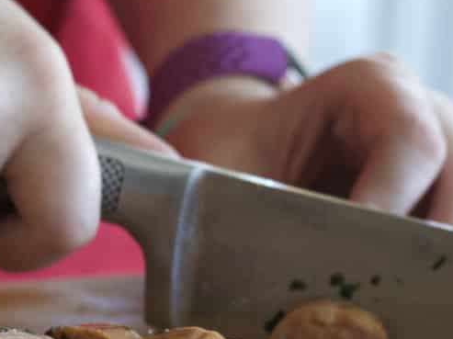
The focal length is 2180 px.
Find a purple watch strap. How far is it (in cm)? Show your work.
Position in the image: (217, 63)
Edge pixels: (151, 84), (286, 48)
Span in the image = √((286 − 151)² + (84 − 48)²) = 140 px
Actual span ≈ 4.4 cm
Depth = focal length × actual span ÷ span in the image = 2180 × 4.4 ÷ 140 = 68.5 cm
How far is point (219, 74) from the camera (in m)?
0.685
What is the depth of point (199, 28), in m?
0.703
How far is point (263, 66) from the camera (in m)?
0.681
